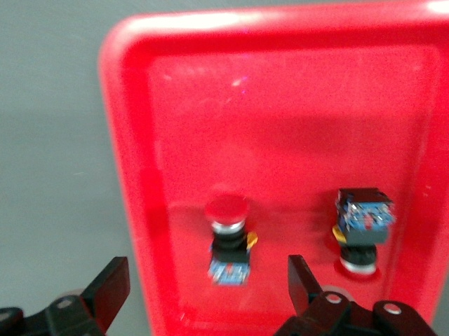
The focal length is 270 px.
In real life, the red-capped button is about thirty-eight millimetres long.
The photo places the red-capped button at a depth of two hundred thirty-eight millimetres.
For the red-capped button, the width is twenty-seven millimetres.
